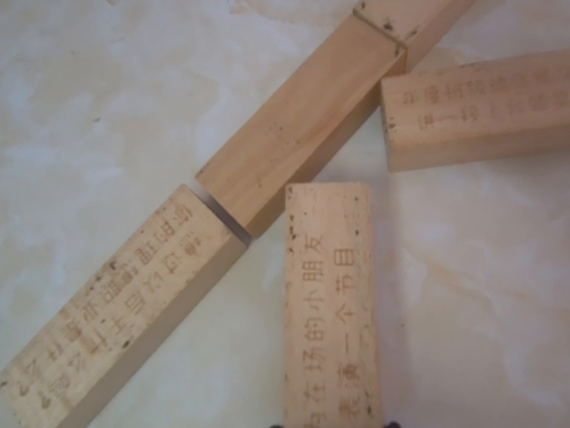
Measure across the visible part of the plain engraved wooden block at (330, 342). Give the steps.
Actual span ≈ 2.4 cm
Edge pixels: (285, 343), (377, 341)
Span in pixels = √((377 − 285)² + (343 − 341)²) = 92 px
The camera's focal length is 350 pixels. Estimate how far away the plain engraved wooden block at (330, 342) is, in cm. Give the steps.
Depth = focal length × actual span / span in pixels = 350 × 2.4 / 92 = 9.1 cm
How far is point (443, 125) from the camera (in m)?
0.107
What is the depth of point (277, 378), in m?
0.107
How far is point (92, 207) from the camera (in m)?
0.129
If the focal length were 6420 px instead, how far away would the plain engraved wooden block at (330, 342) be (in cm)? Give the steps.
Depth = focal length × actual span / span in pixels = 6420 × 2.4 / 92 = 167.5 cm
